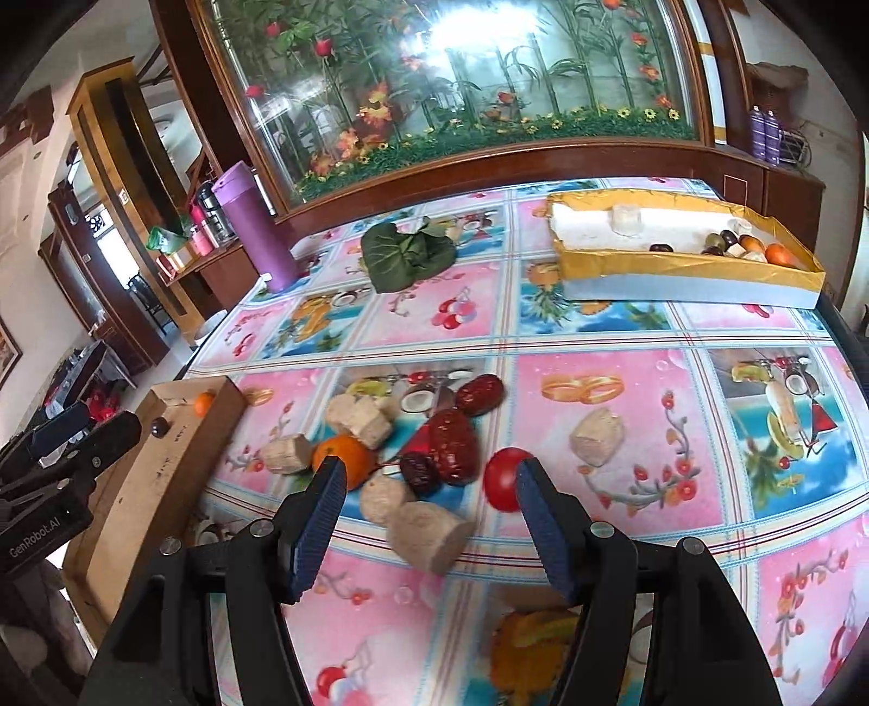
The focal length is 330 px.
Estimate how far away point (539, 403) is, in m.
0.20
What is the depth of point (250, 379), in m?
0.33
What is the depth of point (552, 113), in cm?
85.3
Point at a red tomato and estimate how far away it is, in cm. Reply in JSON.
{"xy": [499, 476], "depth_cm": 14.9}
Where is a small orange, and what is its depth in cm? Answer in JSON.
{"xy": [200, 401], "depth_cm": 27.6}
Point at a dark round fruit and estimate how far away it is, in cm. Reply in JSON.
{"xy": [417, 469], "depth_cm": 17.4}
